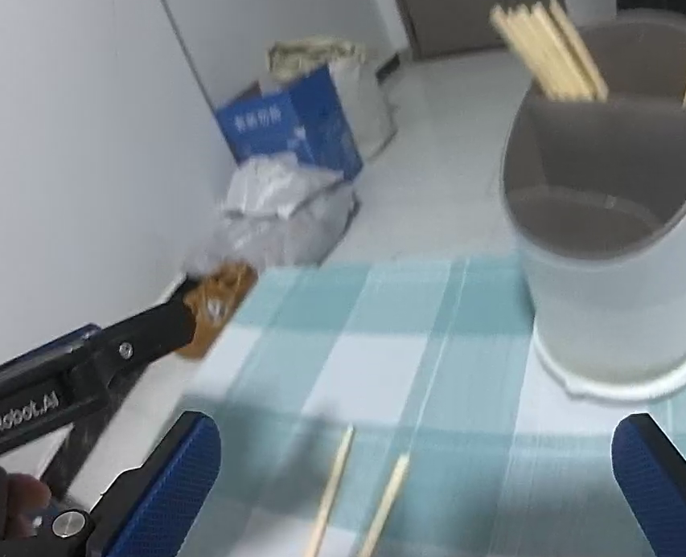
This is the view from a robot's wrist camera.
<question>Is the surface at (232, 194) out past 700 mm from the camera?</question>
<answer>Yes.</answer>
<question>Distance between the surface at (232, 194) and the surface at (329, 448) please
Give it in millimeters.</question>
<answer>1179</answer>
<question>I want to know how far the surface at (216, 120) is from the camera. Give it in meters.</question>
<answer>1.41</answer>
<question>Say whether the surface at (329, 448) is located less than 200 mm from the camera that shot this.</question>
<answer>No.</answer>
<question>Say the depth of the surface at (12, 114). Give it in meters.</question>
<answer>0.88</answer>
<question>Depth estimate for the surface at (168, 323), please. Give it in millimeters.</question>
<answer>179</answer>
